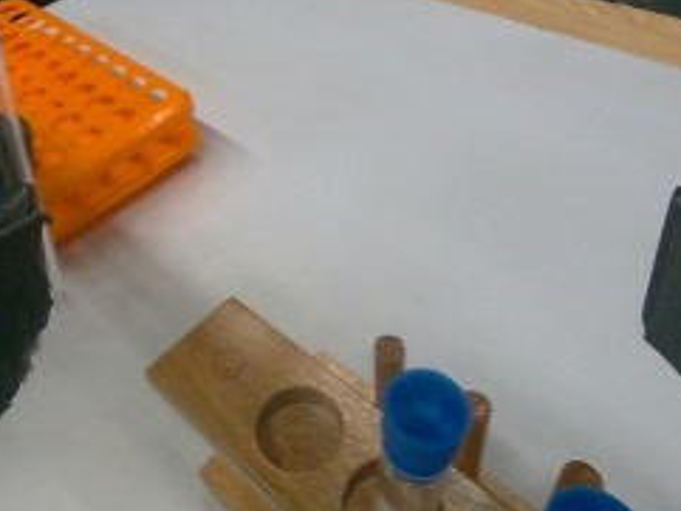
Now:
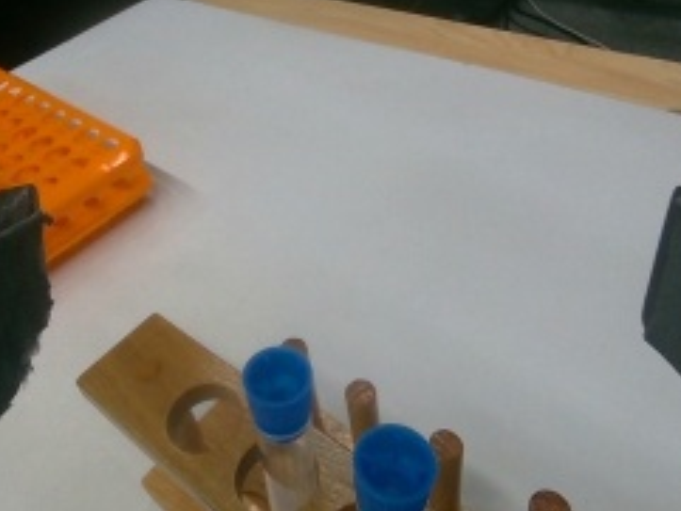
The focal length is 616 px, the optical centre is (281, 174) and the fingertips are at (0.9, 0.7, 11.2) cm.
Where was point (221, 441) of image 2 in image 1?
[320, 457]
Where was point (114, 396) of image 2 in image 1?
[191, 394]
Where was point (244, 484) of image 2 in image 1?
[348, 509]
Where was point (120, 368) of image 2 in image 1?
[196, 360]
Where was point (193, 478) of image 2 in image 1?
[288, 498]
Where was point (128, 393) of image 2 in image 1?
[207, 392]
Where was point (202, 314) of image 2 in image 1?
[258, 289]
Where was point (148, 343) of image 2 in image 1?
[226, 331]
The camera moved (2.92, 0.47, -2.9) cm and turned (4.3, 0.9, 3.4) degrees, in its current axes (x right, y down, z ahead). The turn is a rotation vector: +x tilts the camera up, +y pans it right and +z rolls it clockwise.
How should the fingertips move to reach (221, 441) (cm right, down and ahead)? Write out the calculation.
Same point in image 1: (320, 457)
Lens distortion: small
Without the rotation = (320, 457) rotated by (-4.3, -0.9, -3.4) degrees = (330, 512)
Parallax in x = 330 − 221 = 109 px
Pixels from centre = 330 − 281 = 49 px
Depth = (focal length × move right − pixels from centre × move ahead) / parallax = (616 × 2.92 − 49 × (-2.9)) / 109 = (1798.72 − (-142.1)) / 109 = 1940.82 / 109 = 17.8 cm
Right of the camera = (x − centre x) × depth / focal length = (221 − 281) × 17.8 / 616 = -1.7 cm
Down from the camera = (y − centre y) × depth / focal length = (441 − 174) × 17.8 / 616 = 7.7 cm
Offset = (right, down, depth) − fingertips = (-1.7, 7.7, 17.8) − (0.9, 0.7, 11.2) = (-2.6, 7.0, 6.6) cm
Is that point where the fingertips would close? no
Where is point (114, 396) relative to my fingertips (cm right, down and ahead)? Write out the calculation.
Same point in image 1: (191, 394)
Lens distortion: small
Without the rotation = (191, 394) rotated by (-4.3, -0.9, -3.4) degrees = (193, 454)
Parallax in x = 193 − 114 = 79 px
Pixels from centre = 193 − 281 = -88 px
Depth = (focal length × move right − pixels from centre × move ahead) / parallax = (616 × 2.92 − (-88) × (-2.9)) / 79 = (1798.72 − 255.2) / 79 = 1543.52 / 79 = 19.5 cm
Right of the camera = (x − centre x) × depth / focal length = (114 − 281) × 19.5 / 616 = -5.3 cm
Down from the camera = (y − centre y) × depth / focal length = (396 − 174) × 19.5 / 616 = 7.0 cm
Offset = (right, down, depth) − fingertips = (-5.3, 7.0, 19.5) − (0.9, 0.7, 11.2) = (-6.2, 6.3, 8.3) cm
Is that point where the fingertips would close? no
